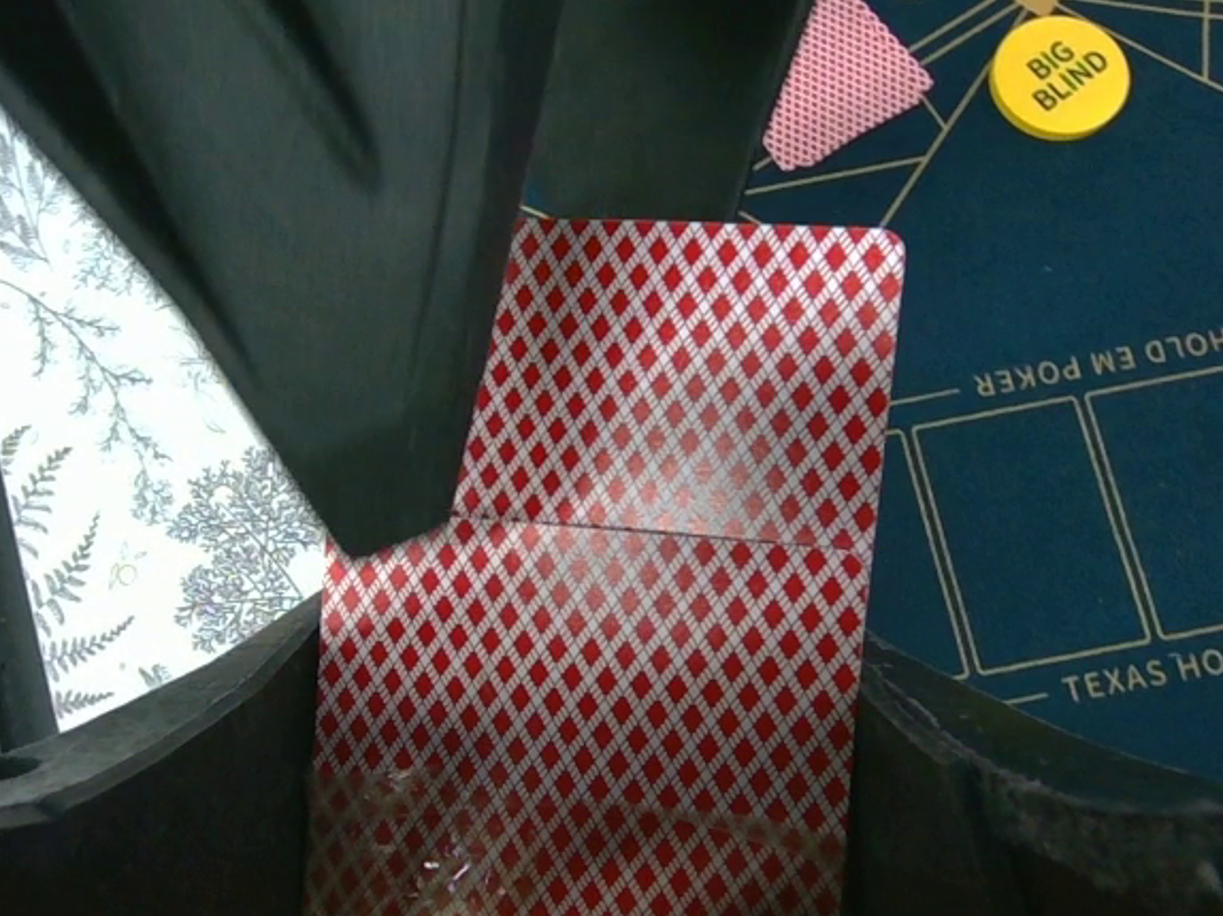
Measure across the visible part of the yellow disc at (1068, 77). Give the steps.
Real span ≈ 5.2 cm
Edge pixels: (989, 77), (1130, 77)
Apparent span = 1130 - 989 = 141 px
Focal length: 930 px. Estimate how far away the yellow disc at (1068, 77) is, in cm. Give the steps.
Depth = focal length · real span / apparent span = 930 · 5.2 / 141 = 34.3 cm
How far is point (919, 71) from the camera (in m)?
0.356
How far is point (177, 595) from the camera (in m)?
0.340
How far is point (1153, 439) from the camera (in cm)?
32.4
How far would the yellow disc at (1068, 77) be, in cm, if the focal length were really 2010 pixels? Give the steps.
Depth = focal length · real span / apparent span = 2010 · 5.2 / 141 = 74.1 cm
